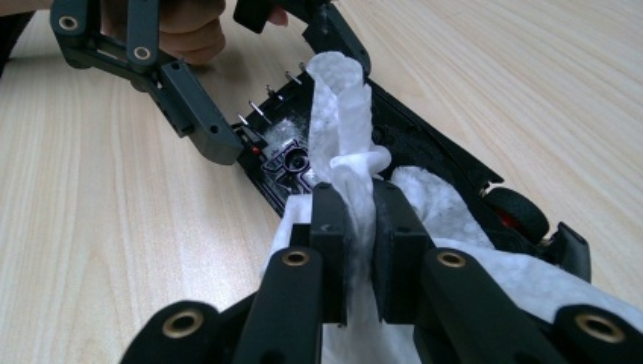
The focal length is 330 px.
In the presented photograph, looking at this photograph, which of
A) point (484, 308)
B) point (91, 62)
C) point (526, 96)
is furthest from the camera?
point (526, 96)

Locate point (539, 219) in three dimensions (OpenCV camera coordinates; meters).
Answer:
(0.058, 0.010, 0.087)

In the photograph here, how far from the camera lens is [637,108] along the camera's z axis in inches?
6.86

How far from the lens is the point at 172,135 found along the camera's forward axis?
194 mm

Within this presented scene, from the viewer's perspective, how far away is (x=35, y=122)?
213 millimetres

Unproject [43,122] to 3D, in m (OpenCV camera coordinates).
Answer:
(-0.180, -0.039, 0.212)

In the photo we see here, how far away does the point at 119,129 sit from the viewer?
20.1 centimetres

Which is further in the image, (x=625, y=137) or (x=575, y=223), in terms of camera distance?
(x=625, y=137)

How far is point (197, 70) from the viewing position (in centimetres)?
23.1

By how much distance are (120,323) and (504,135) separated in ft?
0.650

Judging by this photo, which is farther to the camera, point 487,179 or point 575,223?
point 575,223

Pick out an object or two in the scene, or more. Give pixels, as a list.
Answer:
- white wipe (341, 114)

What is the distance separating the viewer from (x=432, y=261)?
0.064 meters

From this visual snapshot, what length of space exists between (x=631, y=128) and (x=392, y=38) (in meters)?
0.147

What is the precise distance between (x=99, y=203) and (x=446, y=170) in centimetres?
16.7

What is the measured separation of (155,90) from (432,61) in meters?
0.168

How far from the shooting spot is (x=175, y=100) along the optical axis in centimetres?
12.9

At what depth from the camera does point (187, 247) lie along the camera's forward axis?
0.149 metres
